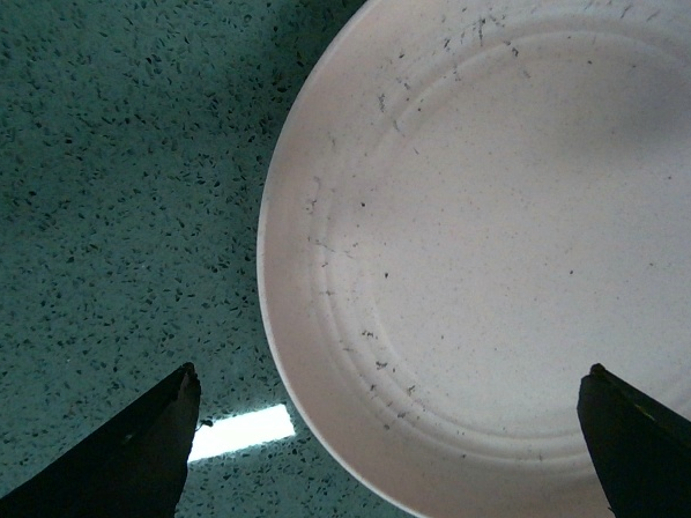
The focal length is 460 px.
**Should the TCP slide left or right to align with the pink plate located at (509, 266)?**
right

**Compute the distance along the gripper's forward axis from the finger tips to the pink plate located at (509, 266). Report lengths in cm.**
8.0 cm

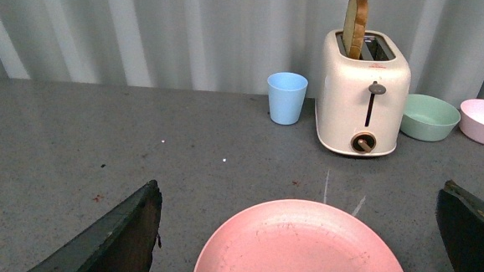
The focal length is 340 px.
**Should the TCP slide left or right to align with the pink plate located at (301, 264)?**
right

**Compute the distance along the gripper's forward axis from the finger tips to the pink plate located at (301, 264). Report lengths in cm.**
17.7 cm

